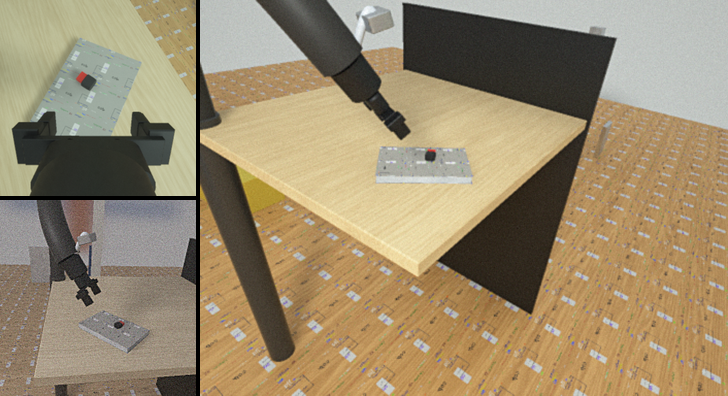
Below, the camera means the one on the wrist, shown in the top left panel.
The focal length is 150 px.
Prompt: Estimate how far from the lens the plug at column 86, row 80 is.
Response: about 0.258 m

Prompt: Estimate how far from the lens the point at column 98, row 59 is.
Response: about 0.289 m

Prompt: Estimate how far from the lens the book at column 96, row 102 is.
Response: about 0.264 m

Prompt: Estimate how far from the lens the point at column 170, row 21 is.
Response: about 1.535 m

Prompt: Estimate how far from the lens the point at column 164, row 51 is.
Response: about 1.429 m

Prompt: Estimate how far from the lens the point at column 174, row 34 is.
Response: about 1.489 m

